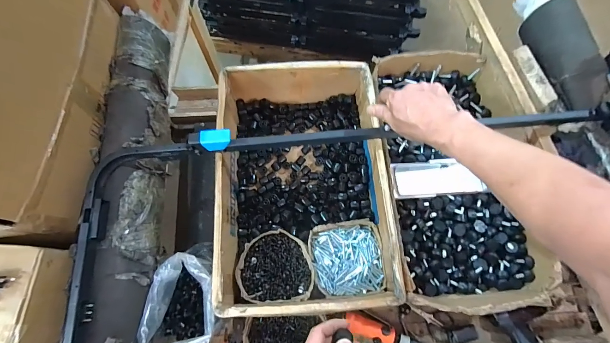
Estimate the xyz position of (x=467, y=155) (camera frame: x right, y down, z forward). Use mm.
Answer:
(214, -22, 391)

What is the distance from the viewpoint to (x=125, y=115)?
630 millimetres

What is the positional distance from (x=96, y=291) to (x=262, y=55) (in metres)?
1.504

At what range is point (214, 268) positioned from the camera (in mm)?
543

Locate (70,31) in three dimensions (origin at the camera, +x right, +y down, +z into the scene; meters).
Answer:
(-0.440, -0.264, 0.556)

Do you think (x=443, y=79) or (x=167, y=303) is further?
(x=443, y=79)

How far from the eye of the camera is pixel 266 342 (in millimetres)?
638

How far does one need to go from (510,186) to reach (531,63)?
24.06 inches

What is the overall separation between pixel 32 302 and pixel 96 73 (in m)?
0.441

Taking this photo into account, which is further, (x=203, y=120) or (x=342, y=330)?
(x=203, y=120)

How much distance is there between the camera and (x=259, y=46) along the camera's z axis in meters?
1.685

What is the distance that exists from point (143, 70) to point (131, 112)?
0.359ft

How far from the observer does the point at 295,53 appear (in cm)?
163.1

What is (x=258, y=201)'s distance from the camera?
73.3cm

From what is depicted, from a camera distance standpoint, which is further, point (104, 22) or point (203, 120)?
point (203, 120)

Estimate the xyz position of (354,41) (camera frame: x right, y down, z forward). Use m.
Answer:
(0.244, -0.646, 1.473)

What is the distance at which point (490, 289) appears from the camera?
0.676 metres

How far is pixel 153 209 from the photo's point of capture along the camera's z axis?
60.2 centimetres

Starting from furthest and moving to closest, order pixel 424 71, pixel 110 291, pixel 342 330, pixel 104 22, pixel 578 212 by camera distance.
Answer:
pixel 424 71 → pixel 104 22 → pixel 110 291 → pixel 342 330 → pixel 578 212

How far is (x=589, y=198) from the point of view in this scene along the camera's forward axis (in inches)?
11.21

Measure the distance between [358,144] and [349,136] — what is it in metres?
0.135

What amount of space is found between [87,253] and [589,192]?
2.292ft

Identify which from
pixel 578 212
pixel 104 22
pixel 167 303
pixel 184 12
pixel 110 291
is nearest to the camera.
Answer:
pixel 578 212
